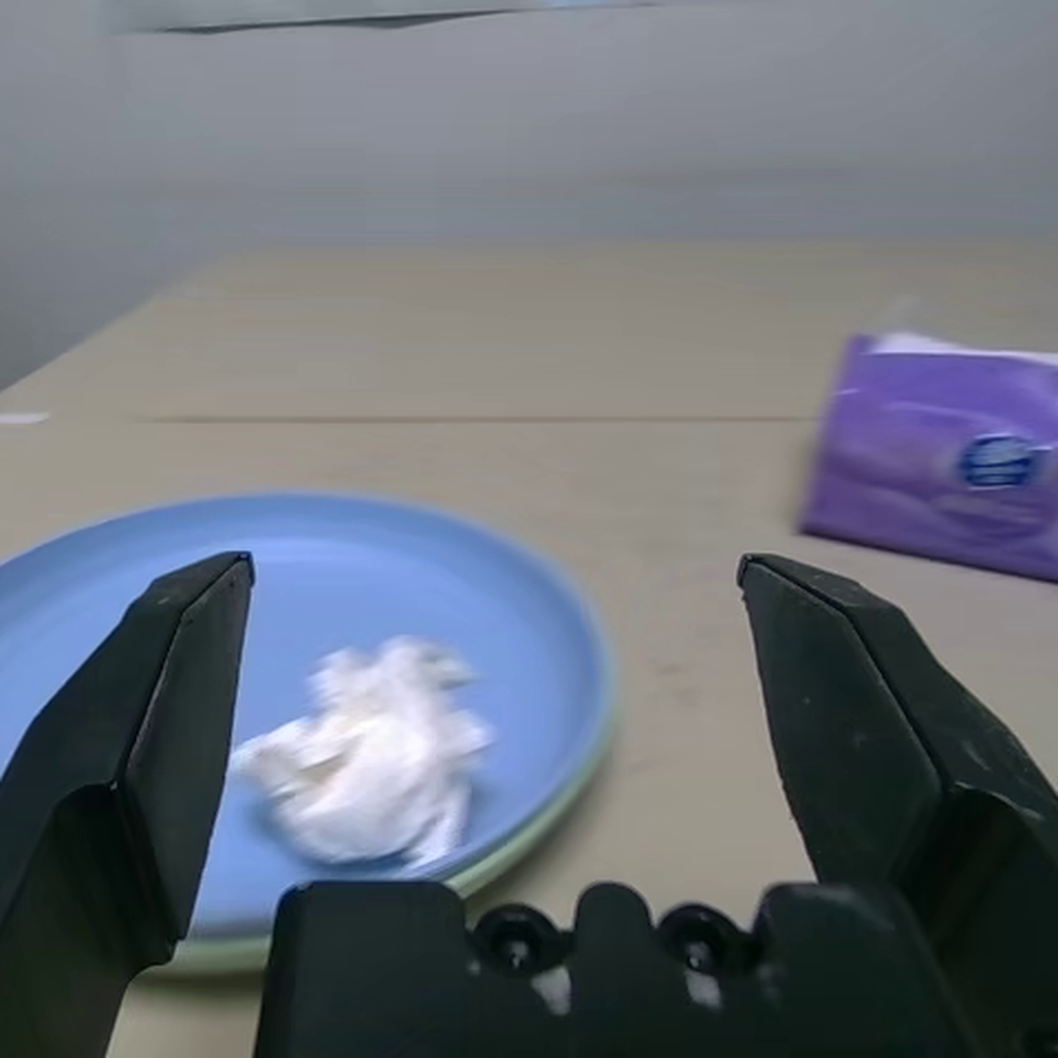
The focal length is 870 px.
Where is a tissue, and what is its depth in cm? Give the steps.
Pixel: (364, 748)
Edges: (294, 850), (470, 670)
Apparent span = √((470 − 294)² + (850 − 670)²) = 252 px
True span ≈ 5.6 cm
Depth = focal length × true span ÷ apparent span = 870 × 5.6 ÷ 252 = 19.3 cm
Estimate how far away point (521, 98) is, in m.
1.299
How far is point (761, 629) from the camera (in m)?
0.115
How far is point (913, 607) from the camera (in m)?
0.302
